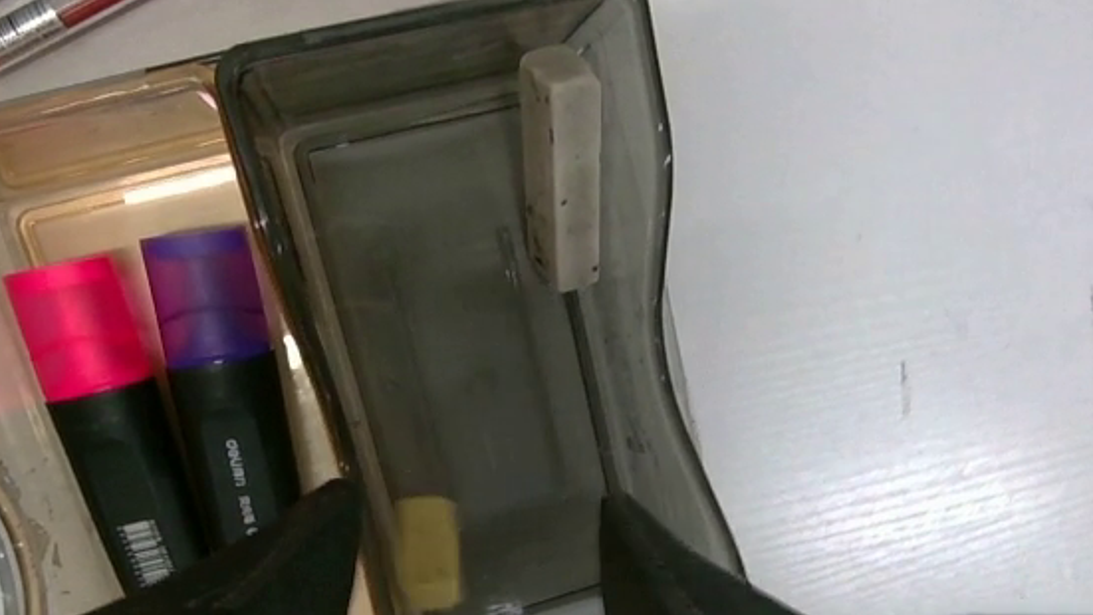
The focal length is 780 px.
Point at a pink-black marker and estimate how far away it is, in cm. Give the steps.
Location: (72, 308)
Endpoints: (60, 437), (161, 402)
Size in the image = sqrt((161 - 60)**2 + (437 - 402)**2) = 107 px
Physical size ~ 2.5 cm
Distance = focal length * physical size / size in the image = 780 * 2.5 / 107 = 18.2 cm
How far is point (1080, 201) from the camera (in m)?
0.23
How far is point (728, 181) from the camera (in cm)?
21.6
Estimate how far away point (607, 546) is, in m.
0.14
